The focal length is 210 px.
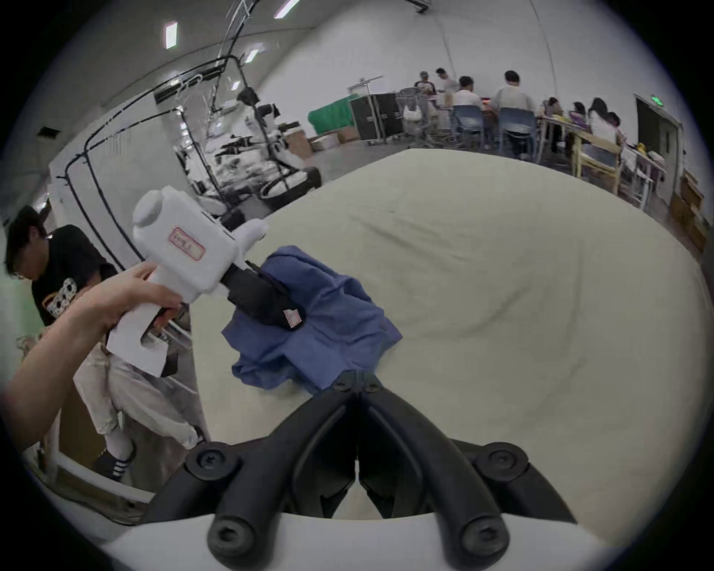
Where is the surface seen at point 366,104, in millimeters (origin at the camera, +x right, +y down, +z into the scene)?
(207, -4148, 3670)

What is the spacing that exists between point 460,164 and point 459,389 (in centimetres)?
94.5

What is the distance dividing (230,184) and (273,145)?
239.9 cm

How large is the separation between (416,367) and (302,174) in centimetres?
241.4

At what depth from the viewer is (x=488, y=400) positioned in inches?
7.79

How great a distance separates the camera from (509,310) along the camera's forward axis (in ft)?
0.88

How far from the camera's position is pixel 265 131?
163.1cm

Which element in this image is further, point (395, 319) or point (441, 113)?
point (441, 113)

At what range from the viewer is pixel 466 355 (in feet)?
0.81

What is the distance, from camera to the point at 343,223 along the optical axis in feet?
1.94

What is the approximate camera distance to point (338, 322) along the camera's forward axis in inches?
10.16

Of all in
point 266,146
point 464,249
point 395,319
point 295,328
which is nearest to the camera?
point 295,328

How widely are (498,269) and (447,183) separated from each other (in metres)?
0.46

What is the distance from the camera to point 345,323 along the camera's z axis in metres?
0.26

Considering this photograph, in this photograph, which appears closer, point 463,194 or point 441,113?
point 463,194

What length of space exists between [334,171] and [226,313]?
357.8 centimetres

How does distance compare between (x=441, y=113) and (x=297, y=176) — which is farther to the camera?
(x=441, y=113)

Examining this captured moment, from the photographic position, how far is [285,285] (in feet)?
0.84

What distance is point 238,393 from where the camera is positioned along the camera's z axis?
0.968 ft

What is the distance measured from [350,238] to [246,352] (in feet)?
1.21

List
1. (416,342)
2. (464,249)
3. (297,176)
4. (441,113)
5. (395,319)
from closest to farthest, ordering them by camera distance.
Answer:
(416,342), (395,319), (464,249), (297,176), (441,113)

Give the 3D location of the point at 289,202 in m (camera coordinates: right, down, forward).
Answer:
(-0.744, -0.927, 2.147)

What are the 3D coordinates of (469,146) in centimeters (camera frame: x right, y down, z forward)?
(198.8, -247.3, 287.3)
